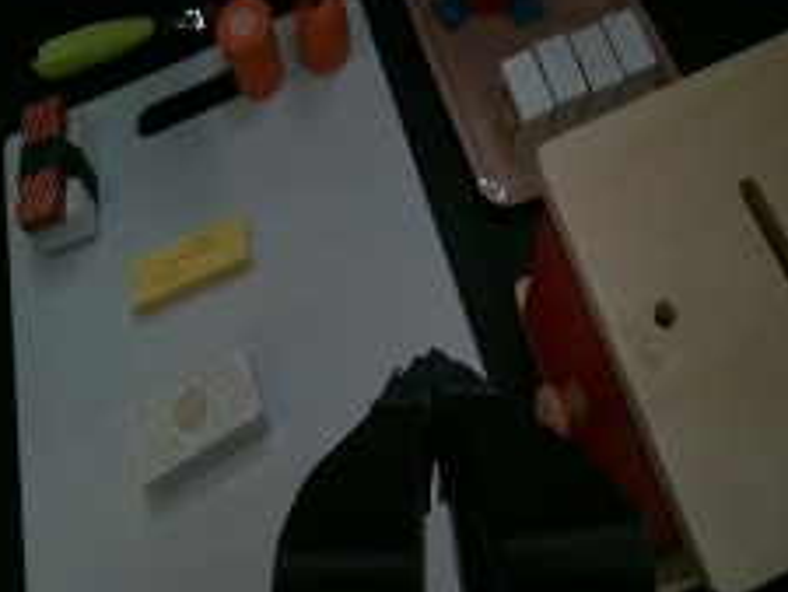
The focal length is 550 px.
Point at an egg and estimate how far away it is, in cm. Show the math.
Position in the image: (194, 264)
Endpoints: (131, 291), (246, 239)
Span in the image = sqrt((246 - 131)^2 + (291 - 239)^2) = 126 px
Real span: about 7.4 cm
Depth = focal length * real span / span in the image = 550 * 7.4 / 126 = 32.3 cm
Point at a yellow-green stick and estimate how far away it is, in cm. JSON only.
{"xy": [99, 47], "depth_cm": 39.6}
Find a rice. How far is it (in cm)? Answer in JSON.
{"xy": [204, 418], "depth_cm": 29.2}
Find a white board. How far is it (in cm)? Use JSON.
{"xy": [222, 569], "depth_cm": 28.7}
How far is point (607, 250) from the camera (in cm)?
21.5
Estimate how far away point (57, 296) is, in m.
0.35
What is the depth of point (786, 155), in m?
0.22
